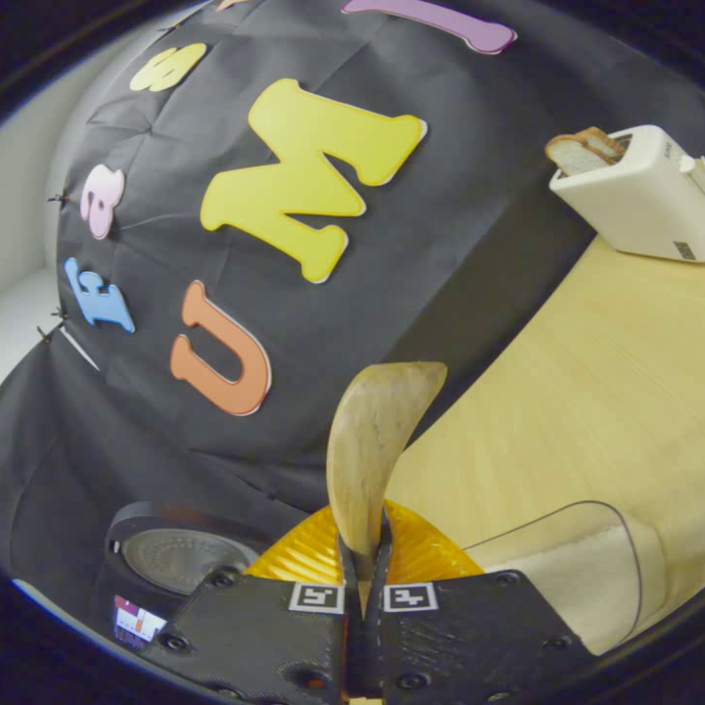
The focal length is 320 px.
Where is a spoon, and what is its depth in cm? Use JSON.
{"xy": [375, 441], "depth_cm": 9.7}
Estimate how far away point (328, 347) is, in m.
0.618
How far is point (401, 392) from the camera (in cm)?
9.9
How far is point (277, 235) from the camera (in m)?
0.494
